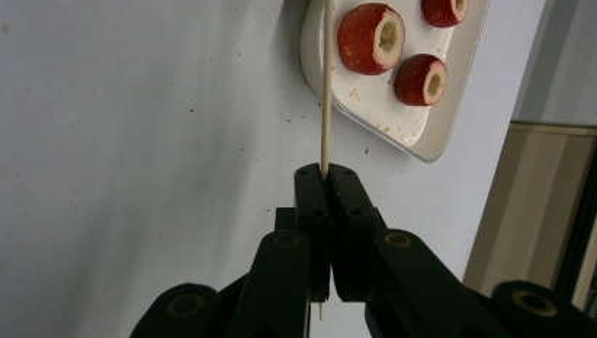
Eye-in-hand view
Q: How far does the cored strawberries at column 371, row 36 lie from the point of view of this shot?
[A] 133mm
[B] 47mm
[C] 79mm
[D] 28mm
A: A
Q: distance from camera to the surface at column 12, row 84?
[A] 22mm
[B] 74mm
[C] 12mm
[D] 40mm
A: B
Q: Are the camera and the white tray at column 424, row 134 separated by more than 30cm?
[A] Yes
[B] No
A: B
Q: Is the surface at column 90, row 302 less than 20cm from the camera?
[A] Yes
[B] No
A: A
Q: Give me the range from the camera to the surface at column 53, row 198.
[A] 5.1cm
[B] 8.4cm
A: B
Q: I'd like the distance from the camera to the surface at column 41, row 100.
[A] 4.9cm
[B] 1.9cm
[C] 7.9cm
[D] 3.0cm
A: C
